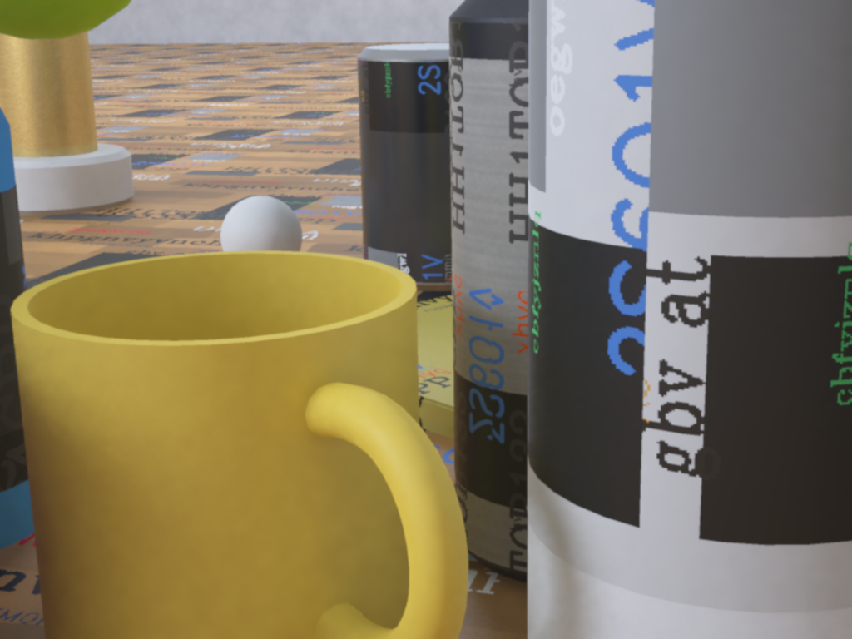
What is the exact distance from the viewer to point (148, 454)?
0.726 feet

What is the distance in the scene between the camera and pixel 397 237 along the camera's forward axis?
57.8 cm

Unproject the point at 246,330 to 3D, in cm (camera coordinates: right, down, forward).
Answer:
(-4.2, 0.3, 29.5)

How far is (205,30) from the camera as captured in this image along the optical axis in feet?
11.334

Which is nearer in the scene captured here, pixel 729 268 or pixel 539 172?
pixel 729 268

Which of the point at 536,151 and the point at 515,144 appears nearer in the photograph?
the point at 536,151

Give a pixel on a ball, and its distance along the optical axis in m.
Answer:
(261, 226), 0.596 m

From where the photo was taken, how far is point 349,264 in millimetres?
281

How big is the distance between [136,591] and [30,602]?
7.5 centimetres

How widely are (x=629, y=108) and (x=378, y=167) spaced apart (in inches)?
15.53

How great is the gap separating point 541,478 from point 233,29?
132.19 inches

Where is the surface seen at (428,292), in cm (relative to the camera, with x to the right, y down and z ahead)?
(0.1, -1.3, 58.2)

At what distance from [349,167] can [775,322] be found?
82.4 cm

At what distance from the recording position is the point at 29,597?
29.4 cm

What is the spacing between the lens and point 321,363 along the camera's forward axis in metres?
0.224

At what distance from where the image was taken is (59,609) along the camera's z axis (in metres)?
0.243

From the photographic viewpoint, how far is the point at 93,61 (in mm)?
2610

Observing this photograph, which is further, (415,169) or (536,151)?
(415,169)
